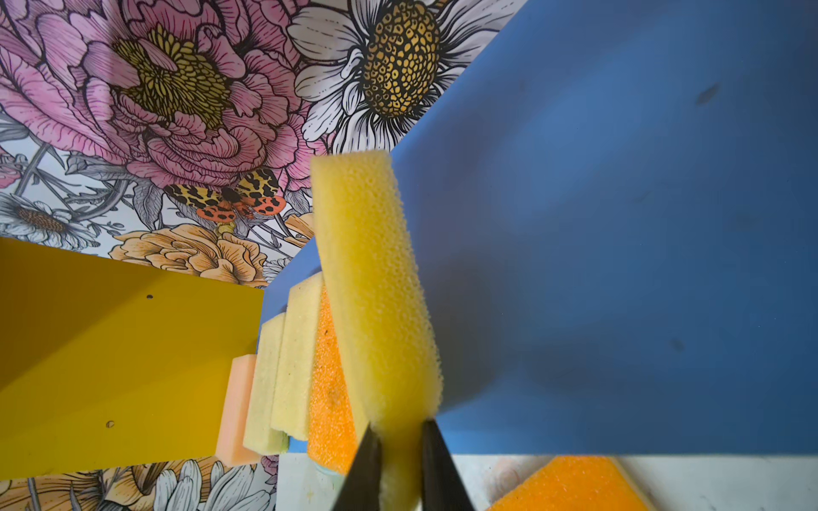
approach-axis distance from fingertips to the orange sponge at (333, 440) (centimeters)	4.7
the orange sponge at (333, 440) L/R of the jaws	left
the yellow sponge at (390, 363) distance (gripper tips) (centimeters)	2.7
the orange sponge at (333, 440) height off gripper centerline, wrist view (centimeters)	7.1 down
